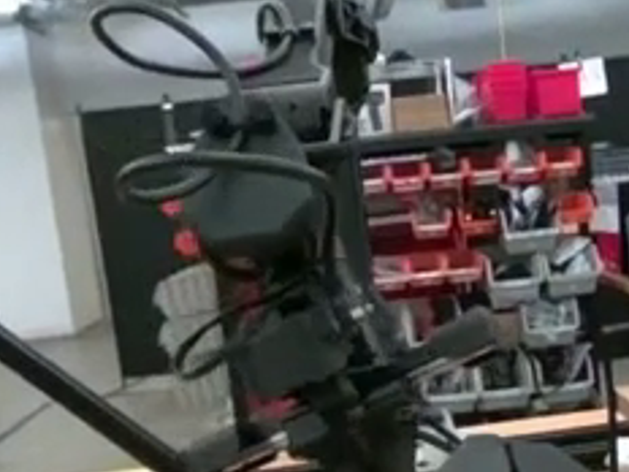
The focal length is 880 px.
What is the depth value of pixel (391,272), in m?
About 2.344 m
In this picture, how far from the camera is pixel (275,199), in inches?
About 16.4 in
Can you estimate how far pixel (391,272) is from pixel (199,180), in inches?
About 76.2 in
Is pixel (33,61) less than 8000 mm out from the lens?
Yes
